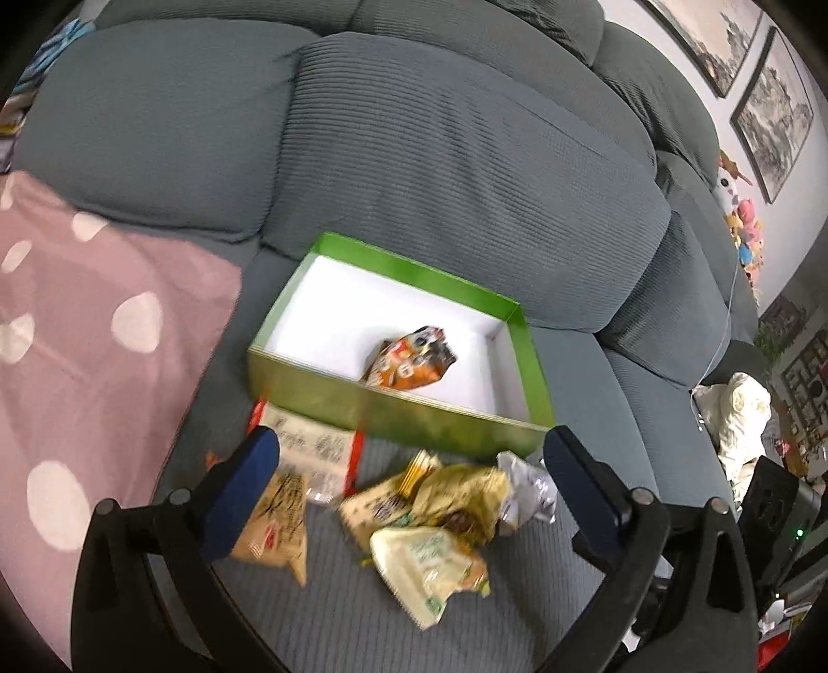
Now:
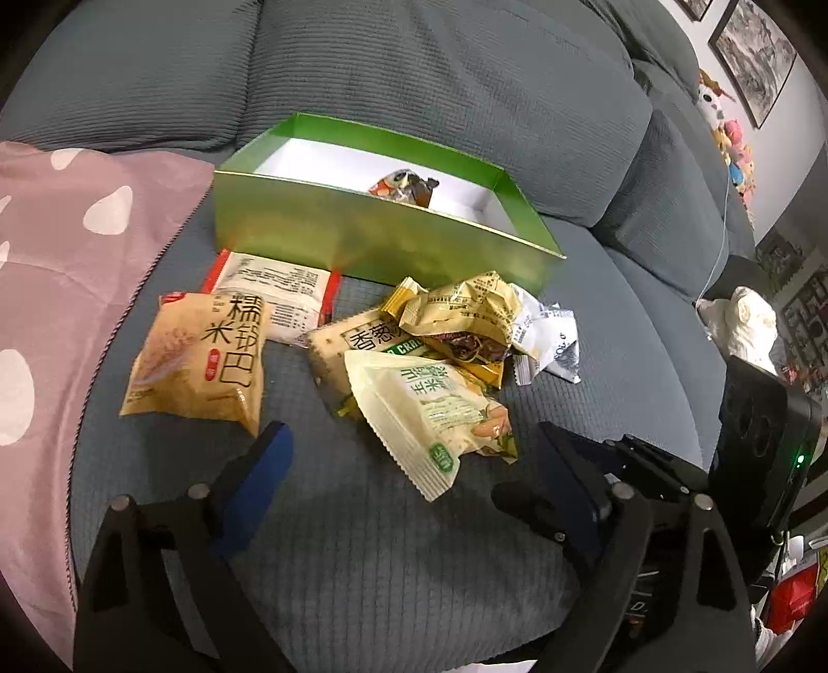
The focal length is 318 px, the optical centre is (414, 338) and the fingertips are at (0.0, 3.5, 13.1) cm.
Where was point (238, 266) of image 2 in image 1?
[274, 425]
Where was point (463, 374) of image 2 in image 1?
[457, 536]
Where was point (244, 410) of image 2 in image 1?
[295, 570]
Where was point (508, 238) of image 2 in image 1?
[509, 422]
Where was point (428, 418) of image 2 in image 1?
[427, 580]
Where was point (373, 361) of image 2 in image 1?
[391, 539]
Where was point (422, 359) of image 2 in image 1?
[426, 528]
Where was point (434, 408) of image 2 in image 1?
[432, 572]
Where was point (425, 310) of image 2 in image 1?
[433, 501]
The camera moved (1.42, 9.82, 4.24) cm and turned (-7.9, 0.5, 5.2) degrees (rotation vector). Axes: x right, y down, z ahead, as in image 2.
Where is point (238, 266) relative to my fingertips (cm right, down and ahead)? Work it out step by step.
Match in image 1: (274, 425)
Lens distortion: too large to triangulate
Estimated depth ≈ 19.5 cm
Right of the camera ≈ -12.4 cm
Down from the camera ≈ -5.1 cm
Offset = (right, down, depth) - fingertips = (-12.4, -5.1, 19.5) - (0.0, 3.5, 13.1) = (-12.4, -8.6, 6.4) cm
Between the fingers? no
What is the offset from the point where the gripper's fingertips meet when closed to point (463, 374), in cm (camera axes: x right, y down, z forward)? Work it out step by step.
Match in image 1: (457, 536)
Lens distortion: too large to triangulate
Estimated depth ≈ 18.6 cm
Right of the camera = (x - centre x) × depth / focal length = (463 - 414) × 18.6 / 318 = 2.9 cm
Down from the camera = (y - centre y) × depth / focal length = (374 - 338) × 18.6 / 318 = 2.1 cm
Offset = (right, down, depth) - fingertips = (2.9, 2.1, 18.6) - (0.0, 3.5, 13.1) = (2.9, -1.4, 5.5) cm
Between the fingers? no
